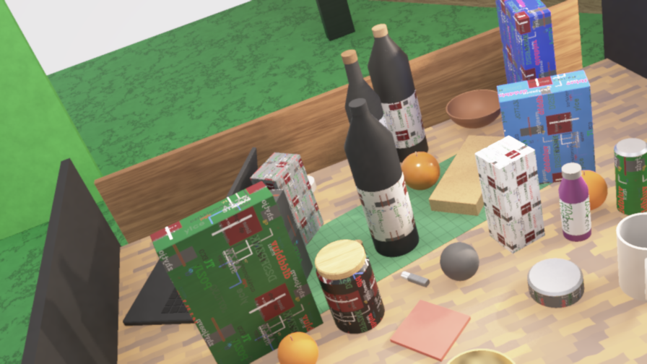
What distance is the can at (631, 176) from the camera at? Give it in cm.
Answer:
110.6 centimetres
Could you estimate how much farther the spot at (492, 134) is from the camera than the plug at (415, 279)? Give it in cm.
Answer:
32.7 centimetres
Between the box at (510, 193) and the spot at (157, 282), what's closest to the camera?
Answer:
The box at (510, 193)
